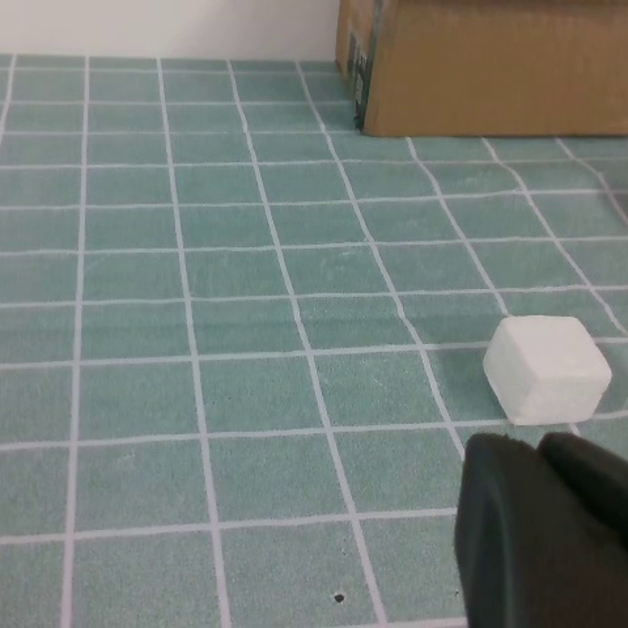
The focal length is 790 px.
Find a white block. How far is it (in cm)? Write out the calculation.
Location: (547, 370)
Edges: (547, 315), (547, 424)
Size in the image = 424 - 315 = 109 px
True size ≈ 4.3 cm
Distance from the camera = focal length · true size / size in the image = 790 · 4.3 / 109 = 31.2 cm
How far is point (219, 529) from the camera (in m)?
0.267
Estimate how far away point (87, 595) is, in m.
0.248
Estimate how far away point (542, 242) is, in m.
0.395
